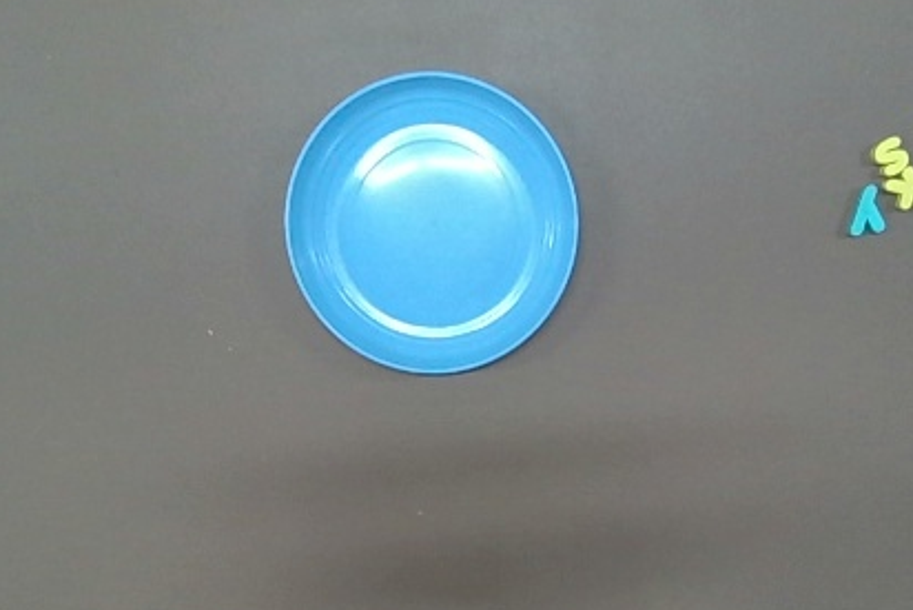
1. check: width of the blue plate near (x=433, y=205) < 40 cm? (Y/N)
Y
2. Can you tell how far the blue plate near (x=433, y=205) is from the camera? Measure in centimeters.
Maybe 59.0 cm.
